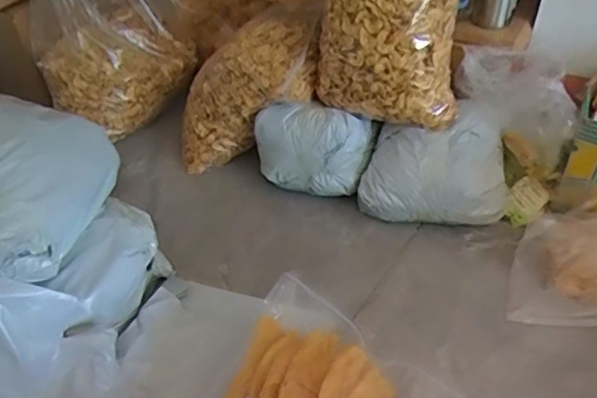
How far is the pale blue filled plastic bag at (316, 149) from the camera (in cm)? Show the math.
Edges: (254, 130), (378, 130)
True size: about 24.9 cm
Apparent size = 378 - 254 = 124 px
Focal length: about 560 px
Depth = focal length * true size / apparent size = 560 * 24.9 / 124 = 112.5 cm
